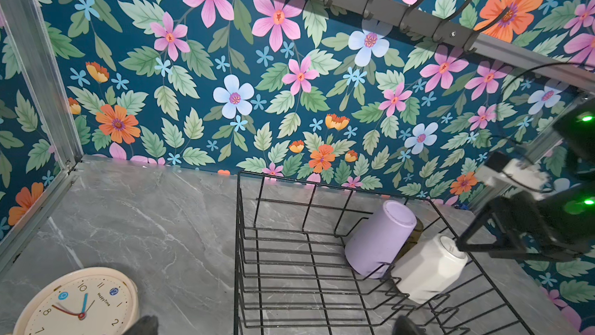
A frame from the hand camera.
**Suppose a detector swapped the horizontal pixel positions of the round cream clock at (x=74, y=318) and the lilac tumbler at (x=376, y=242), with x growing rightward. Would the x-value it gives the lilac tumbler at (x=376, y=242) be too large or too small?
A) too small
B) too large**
A

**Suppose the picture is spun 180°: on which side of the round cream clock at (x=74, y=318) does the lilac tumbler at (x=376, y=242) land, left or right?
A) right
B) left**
B

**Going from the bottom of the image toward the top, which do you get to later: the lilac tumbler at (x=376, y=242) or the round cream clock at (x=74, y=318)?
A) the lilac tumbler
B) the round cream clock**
A

